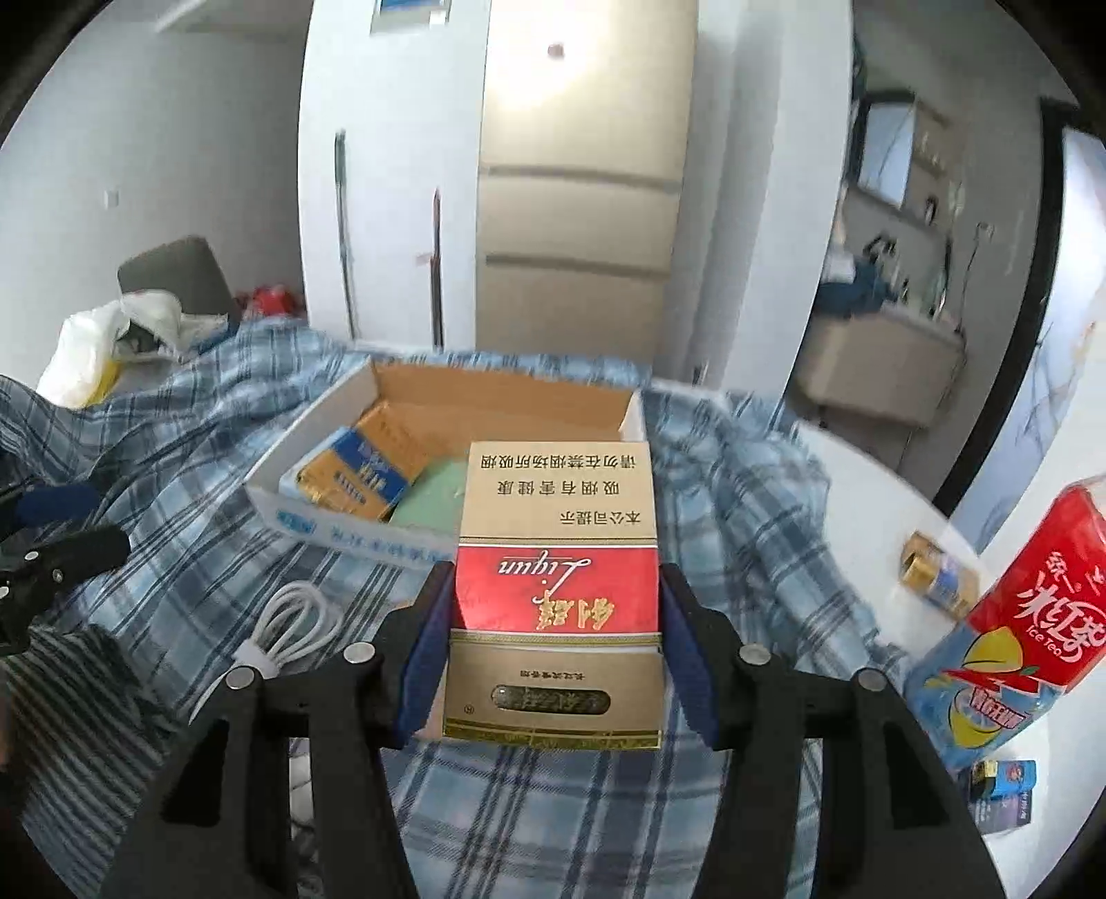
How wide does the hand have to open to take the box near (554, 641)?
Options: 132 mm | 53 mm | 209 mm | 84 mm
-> 53 mm
